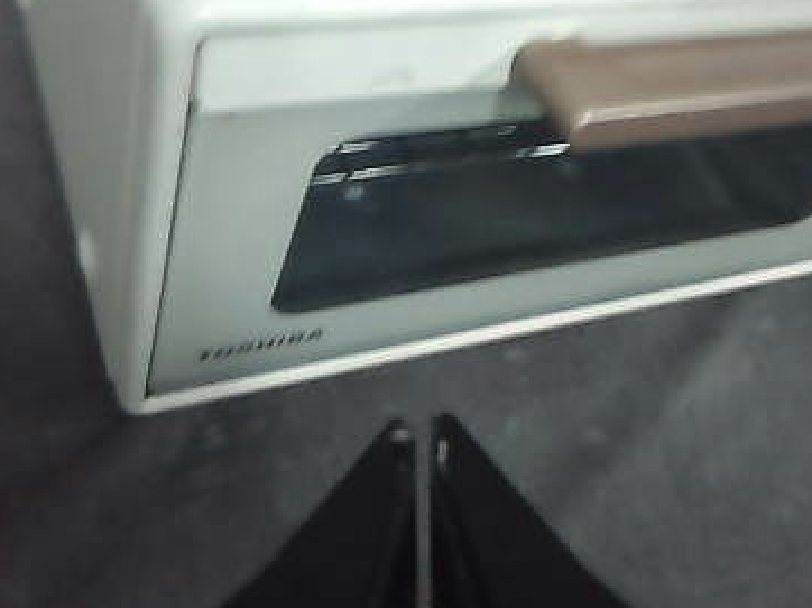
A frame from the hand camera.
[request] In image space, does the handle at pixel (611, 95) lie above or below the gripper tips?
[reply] Above
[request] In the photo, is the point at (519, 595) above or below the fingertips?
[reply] Below
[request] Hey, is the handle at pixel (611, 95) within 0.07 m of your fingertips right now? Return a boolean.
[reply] False
